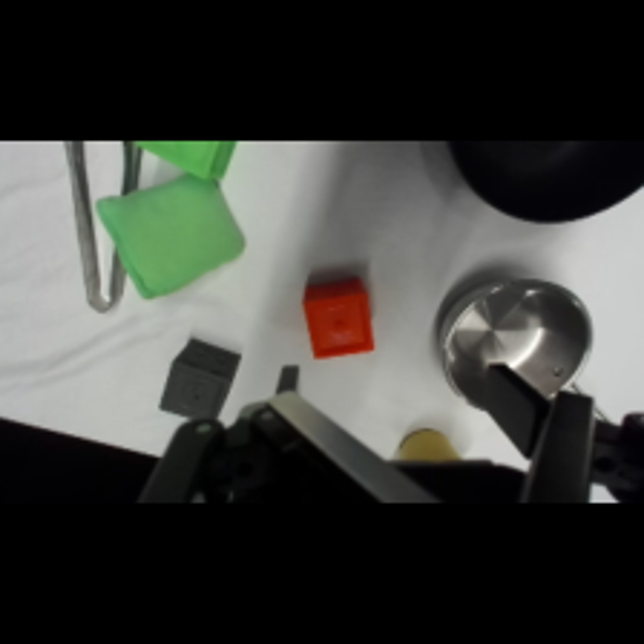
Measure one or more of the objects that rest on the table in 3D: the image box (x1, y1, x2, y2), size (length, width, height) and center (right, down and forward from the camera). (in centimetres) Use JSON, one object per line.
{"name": "red cube", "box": [305, 279, 374, 359], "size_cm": [6.1, 5.6, 5.1], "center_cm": [1.6, -0.7, 33.3]}
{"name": "silver metal pot", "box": [440, 279, 592, 408], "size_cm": [13.2, 12.0, 5.0], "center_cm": [17.9, 1.6, 34.2]}

